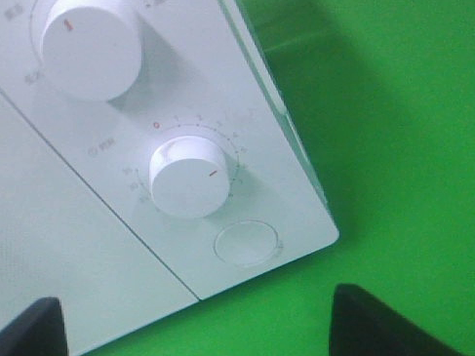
Relative to the end effector, the round button at pixel (248, 243) falls on the right.
The remaining forward travel before the fingers are even with the round button at pixel (248, 243) is 139 mm.
